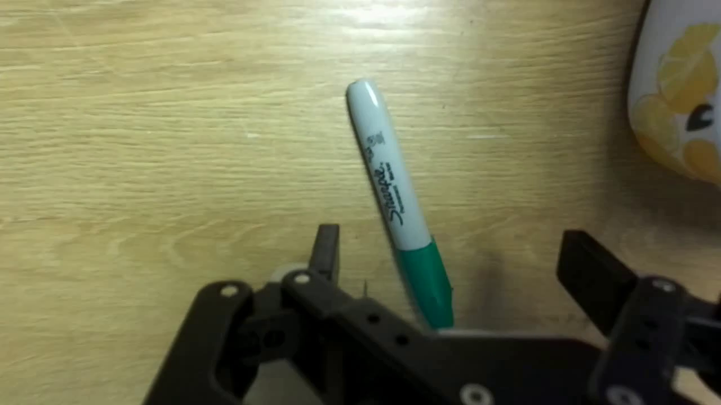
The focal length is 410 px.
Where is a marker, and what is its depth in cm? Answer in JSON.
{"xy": [414, 243], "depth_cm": 21.1}
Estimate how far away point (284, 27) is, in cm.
20.4
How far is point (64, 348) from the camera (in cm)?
24.0
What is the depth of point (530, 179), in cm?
23.0
